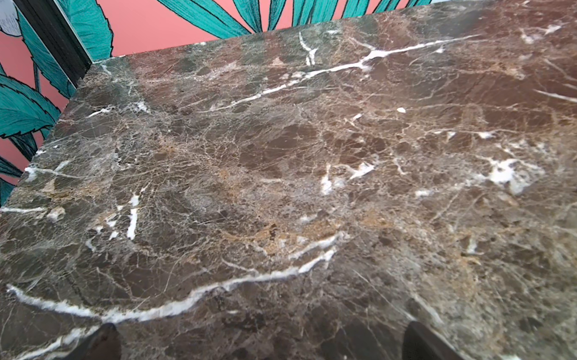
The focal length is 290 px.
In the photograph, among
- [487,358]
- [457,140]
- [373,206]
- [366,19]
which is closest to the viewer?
[487,358]

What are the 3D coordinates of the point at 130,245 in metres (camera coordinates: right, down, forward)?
(-0.114, 0.043, 0.194)

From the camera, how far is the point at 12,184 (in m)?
0.288

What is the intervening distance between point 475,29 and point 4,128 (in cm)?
51.2

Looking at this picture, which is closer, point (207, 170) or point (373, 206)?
point (373, 206)

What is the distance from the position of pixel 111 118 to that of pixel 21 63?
0.154 metres

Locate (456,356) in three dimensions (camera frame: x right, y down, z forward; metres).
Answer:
(0.044, 0.044, 0.081)

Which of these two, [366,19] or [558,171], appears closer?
[558,171]

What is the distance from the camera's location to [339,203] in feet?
0.662

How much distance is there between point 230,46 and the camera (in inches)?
13.68

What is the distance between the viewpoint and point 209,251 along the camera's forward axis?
7.40 inches

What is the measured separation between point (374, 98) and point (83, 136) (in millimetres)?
285

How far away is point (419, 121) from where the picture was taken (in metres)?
0.240

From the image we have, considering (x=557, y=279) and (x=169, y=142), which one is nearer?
(x=557, y=279)

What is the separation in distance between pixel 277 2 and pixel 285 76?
0.444 ft

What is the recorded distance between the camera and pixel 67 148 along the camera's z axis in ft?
0.860

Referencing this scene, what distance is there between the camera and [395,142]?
23.1cm

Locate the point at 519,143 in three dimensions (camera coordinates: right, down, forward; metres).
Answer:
(0.163, -0.025, 0.219)

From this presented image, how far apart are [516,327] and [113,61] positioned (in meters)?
0.454

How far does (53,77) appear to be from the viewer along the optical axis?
357 mm

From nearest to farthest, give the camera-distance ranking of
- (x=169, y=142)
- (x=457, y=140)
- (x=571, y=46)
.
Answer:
(x=457, y=140) < (x=169, y=142) < (x=571, y=46)

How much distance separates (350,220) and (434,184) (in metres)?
0.064

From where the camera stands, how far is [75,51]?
37.1 centimetres
